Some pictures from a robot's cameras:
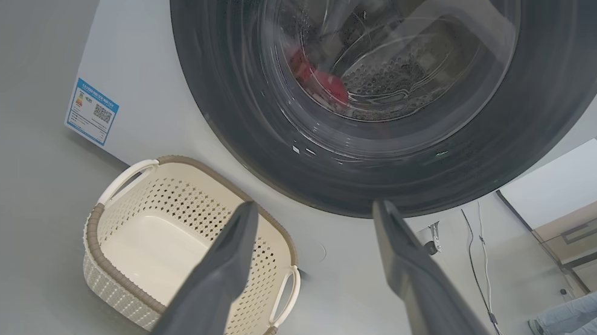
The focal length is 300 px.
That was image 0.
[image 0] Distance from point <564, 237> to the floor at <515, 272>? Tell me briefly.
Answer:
It's about 199.3 cm.
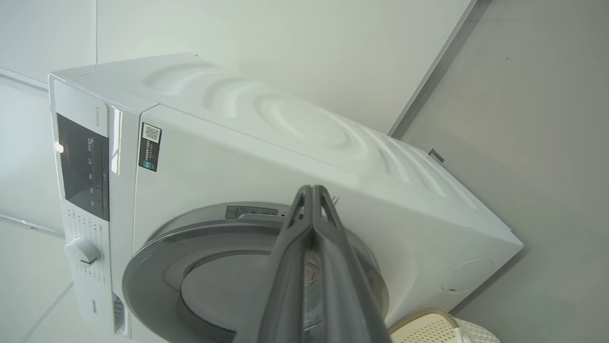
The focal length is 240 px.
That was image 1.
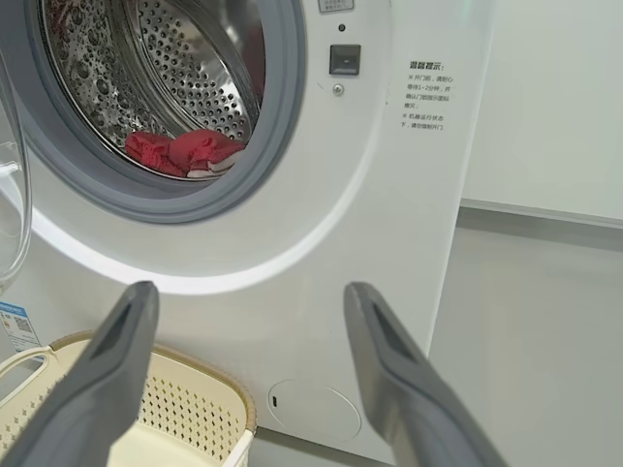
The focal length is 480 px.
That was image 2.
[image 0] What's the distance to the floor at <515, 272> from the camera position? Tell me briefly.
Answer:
Approximately 183.0 cm.
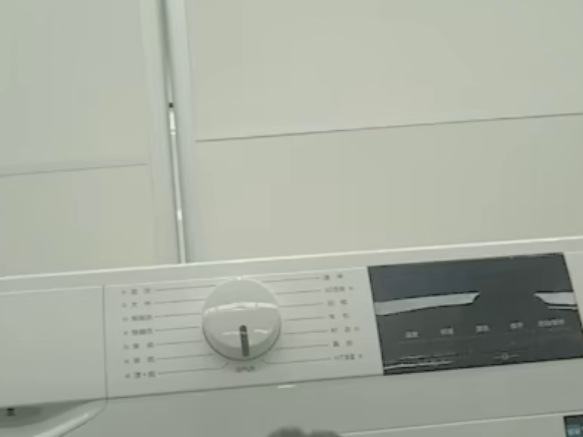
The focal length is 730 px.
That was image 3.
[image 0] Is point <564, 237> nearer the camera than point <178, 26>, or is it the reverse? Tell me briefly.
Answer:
Closer: point <178, 26>
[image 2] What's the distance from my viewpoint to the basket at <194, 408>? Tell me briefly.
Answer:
Close to 51.2 cm.
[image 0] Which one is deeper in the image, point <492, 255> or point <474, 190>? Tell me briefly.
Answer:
Looks like point <492, 255>.
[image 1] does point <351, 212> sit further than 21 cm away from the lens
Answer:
Yep
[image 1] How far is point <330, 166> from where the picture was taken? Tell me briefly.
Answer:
It's 29.9 cm away.
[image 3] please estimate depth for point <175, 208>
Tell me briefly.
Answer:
100.3 cm from the camera.
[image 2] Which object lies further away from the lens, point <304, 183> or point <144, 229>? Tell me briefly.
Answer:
I think point <144, 229>.
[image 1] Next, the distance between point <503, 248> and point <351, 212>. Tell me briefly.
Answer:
25.2 cm or so.
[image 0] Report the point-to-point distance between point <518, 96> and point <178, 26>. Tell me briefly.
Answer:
Close to 37.8 cm.
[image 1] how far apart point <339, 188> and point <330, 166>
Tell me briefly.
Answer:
The distance is about 3.3 cm.
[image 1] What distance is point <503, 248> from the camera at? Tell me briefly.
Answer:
About 34.4 cm.
